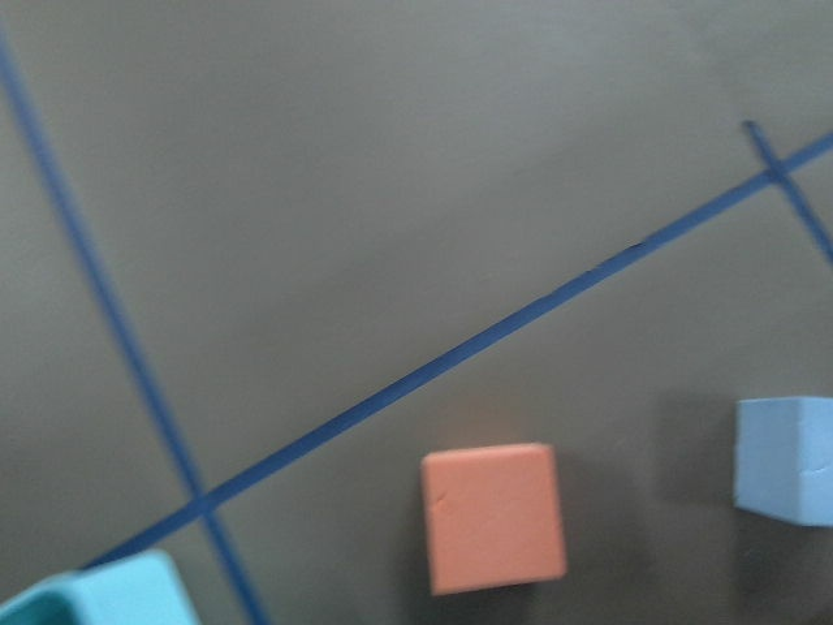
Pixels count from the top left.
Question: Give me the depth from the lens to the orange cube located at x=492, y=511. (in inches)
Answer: 11.6in or so.

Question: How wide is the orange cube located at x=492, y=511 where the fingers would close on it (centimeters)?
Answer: Maybe 6.4cm.

